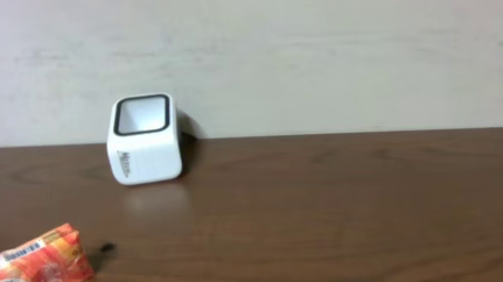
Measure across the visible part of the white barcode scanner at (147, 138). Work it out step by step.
Physical size ≈ 8.7 cm
Edges: (107, 144), (179, 134)
Size in the image = √((179 − 107)² + (144 − 134)²) = 73 px
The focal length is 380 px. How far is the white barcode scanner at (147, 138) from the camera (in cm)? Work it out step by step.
Depth = focal length × physical size ÷ size in the image = 380 × 8.7 ÷ 73 = 45.3 cm
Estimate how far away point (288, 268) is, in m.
0.345
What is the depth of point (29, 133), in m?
0.621
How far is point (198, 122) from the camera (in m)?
0.600
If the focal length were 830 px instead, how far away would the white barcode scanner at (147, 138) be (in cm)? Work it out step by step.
Depth = focal length × physical size ÷ size in the image = 830 × 8.7 ÷ 73 = 98.9 cm
